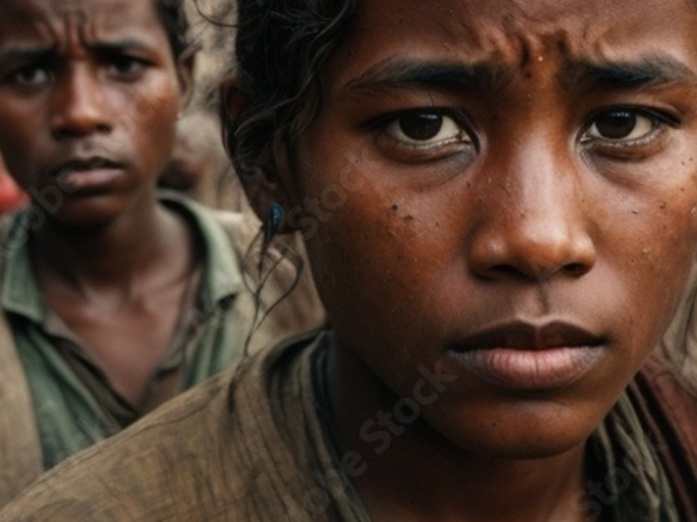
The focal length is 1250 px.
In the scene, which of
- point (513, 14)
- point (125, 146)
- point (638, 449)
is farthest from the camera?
point (125, 146)

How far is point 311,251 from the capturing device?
1.36 meters

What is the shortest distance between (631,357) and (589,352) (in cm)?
7

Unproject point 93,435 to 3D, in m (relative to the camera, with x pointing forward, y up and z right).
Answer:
(2.27, -0.31, -0.45)

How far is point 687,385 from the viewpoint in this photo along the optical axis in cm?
164

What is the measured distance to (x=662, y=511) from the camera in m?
1.51

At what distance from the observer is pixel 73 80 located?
2415 millimetres

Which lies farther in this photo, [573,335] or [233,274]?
[233,274]

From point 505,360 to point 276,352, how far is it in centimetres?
40

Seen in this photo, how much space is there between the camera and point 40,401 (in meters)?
2.27

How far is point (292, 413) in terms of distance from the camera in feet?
4.76

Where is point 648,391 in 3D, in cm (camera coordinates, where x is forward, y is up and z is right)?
(159, -17, 39)

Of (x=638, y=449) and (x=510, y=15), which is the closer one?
(x=510, y=15)

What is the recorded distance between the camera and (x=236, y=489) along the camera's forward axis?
1.37m

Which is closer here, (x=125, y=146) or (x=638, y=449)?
(x=638, y=449)

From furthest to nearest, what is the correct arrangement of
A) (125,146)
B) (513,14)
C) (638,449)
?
(125,146)
(638,449)
(513,14)

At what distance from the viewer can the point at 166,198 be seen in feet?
8.87

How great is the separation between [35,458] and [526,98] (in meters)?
1.32

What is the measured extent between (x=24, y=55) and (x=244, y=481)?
133 centimetres

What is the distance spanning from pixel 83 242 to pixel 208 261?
245mm

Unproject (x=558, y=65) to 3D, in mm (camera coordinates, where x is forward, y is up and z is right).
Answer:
(1215, 192, 206)

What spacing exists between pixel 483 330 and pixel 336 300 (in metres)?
0.19

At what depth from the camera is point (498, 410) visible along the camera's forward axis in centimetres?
123
